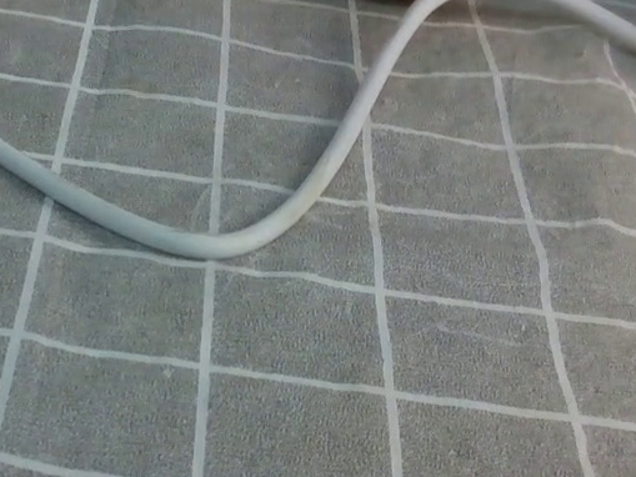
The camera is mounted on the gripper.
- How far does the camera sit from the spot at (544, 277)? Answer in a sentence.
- The depth of the spot at (544, 277) is 33.3 centimetres.
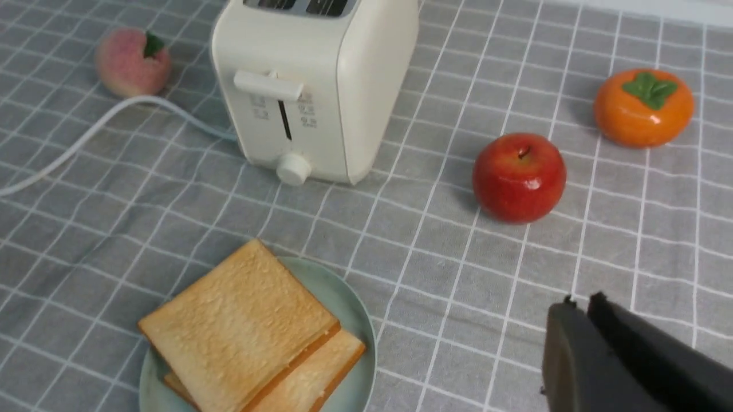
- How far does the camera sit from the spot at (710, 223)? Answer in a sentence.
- The depth of the spot at (710, 223) is 47.8 centimetres.
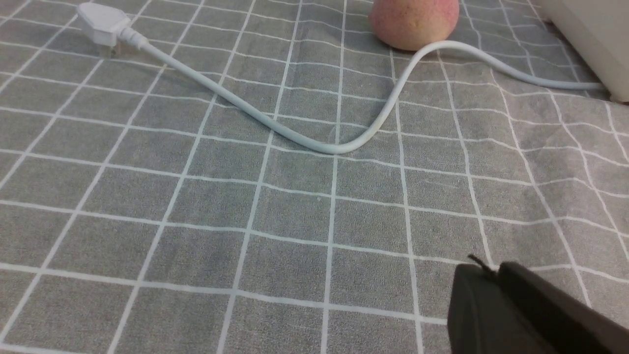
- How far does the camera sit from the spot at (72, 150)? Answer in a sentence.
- The depth of the spot at (72, 150) is 24.5 centimetres.
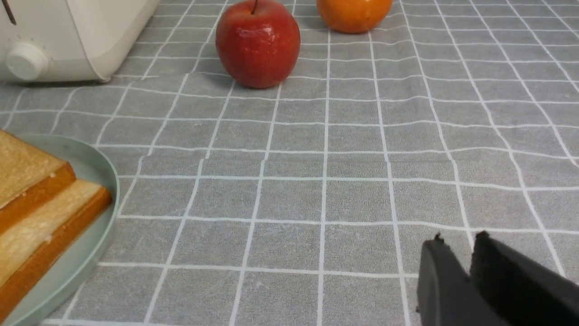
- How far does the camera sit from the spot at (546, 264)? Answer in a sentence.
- The depth of the spot at (546, 264) is 24.8 centimetres.
